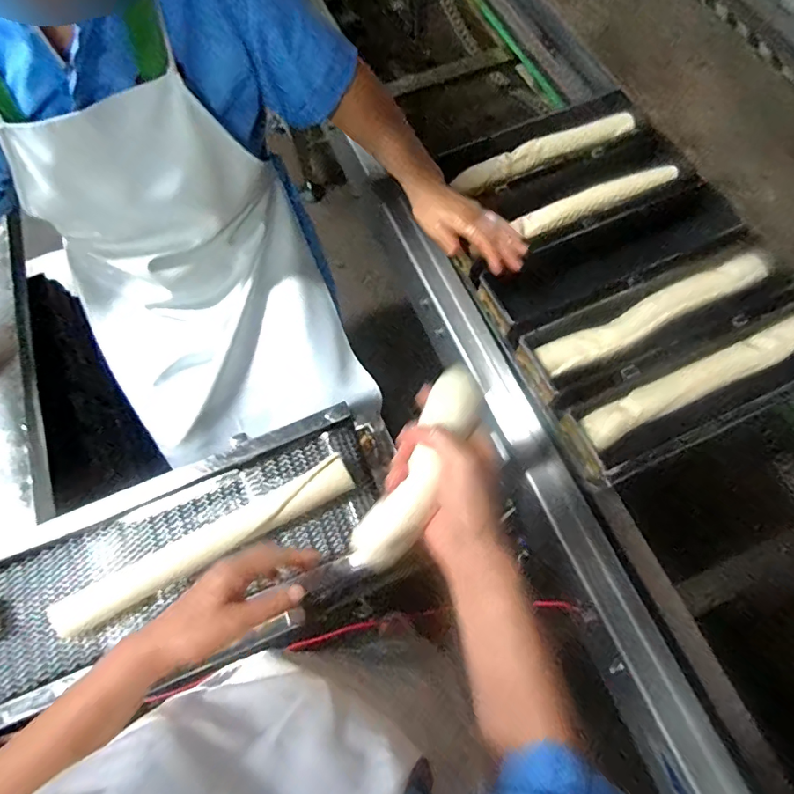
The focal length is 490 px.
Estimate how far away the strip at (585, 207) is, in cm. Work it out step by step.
Endpoints: (518, 232), (676, 166)
True span ≈ 25.4 cm
Span in pixels = √((676 - 518)² + (232 - 166)²) = 171 px
Depth = focal length · true span / span in pixels = 490 · 25.4 / 171 = 72.8 cm
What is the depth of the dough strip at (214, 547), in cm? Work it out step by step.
Endpoints: (51, 628), (347, 469)
True span ≈ 43.2 cm
Span in pixels = √((347 - 51)² + (628 - 469)²) = 336 px
Depth = focal length · true span / span in pixels = 490 · 43.2 / 336 = 63.0 cm
